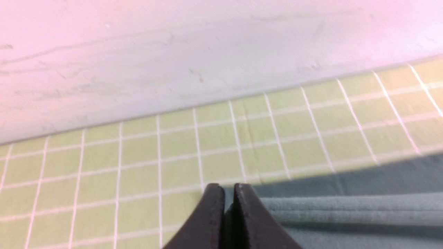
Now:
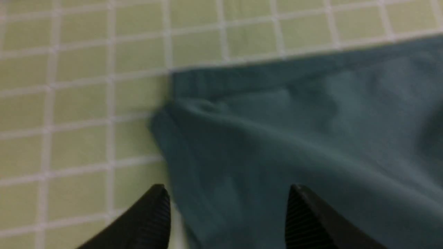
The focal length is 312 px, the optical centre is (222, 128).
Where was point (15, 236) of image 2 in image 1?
out of view
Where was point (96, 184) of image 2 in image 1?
out of view
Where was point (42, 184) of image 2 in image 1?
out of view
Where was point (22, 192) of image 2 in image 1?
out of view
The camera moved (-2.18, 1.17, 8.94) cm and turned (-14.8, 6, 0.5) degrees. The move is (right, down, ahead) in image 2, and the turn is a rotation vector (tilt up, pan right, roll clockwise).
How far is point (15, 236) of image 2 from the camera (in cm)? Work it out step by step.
In image 1: out of view, so can't triangulate
Depth by eye: about 23.9 cm
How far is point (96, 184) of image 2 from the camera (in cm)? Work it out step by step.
In image 1: out of view, so can't triangulate
Depth by eye: about 25.1 cm
